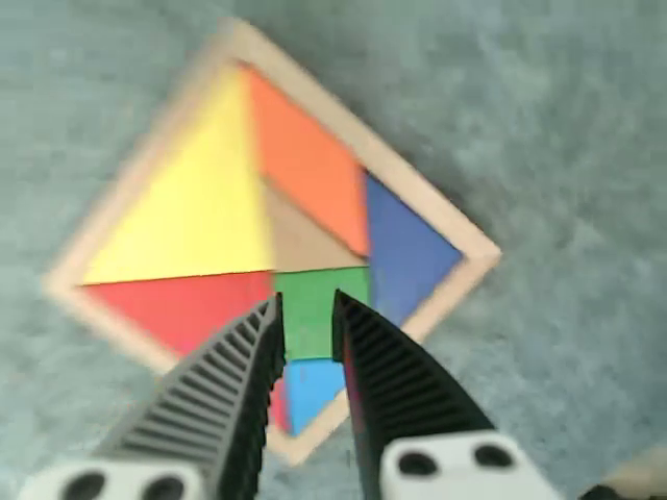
what depth is the surface at 528,349 at
(Unit: mm) Reply in plain English. -> Roughly 195 mm from the viewpoint.
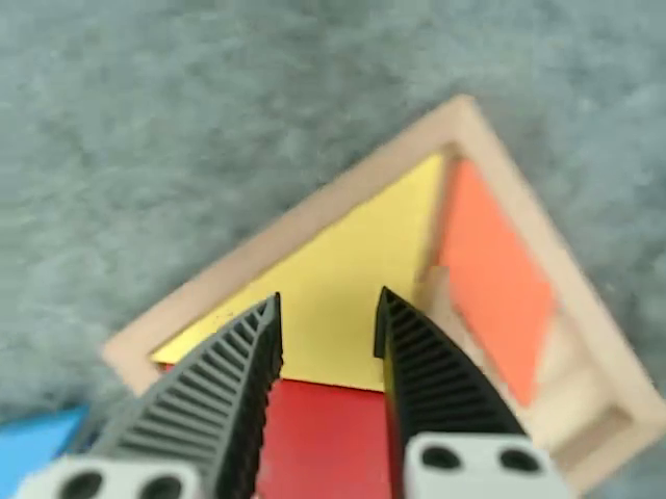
what depth is the surface at 577,386 at
(Unit: mm) Reply in plain English. -> Roughly 146 mm from the viewpoint.
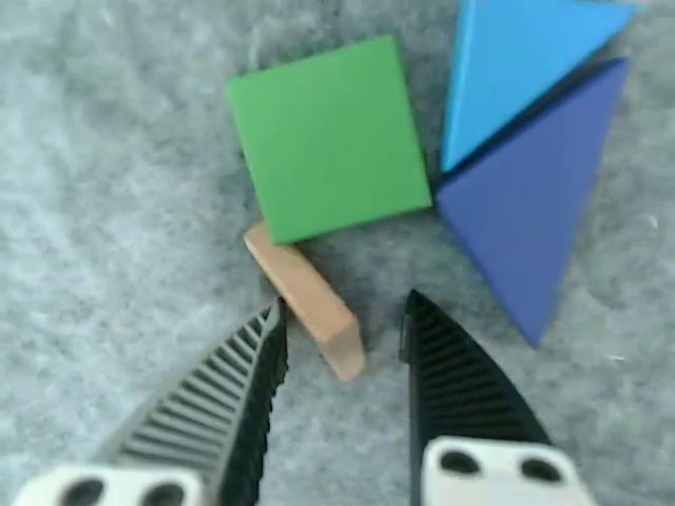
what depth is the surface at 504,188 at
(Unit: mm) Reply in plain English. -> Roughly 103 mm from the viewpoint.
